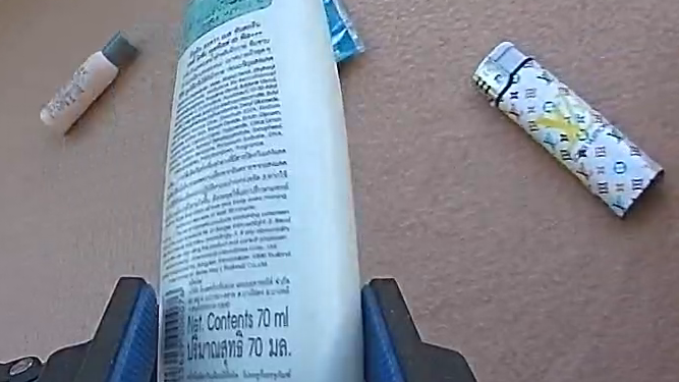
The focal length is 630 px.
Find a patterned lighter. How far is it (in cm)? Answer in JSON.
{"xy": [518, 86], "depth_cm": 21.8}
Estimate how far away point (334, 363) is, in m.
0.10
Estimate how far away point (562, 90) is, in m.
0.21
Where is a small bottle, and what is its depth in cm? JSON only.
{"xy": [117, 54], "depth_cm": 35.7}
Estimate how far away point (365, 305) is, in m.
0.11
